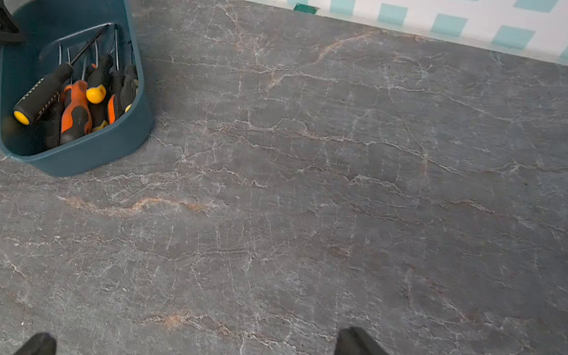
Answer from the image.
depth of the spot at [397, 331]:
0.297 m
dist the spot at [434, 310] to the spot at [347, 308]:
0.062 m
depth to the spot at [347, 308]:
0.303 m
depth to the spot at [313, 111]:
0.391 m
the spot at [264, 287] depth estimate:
0.307 m
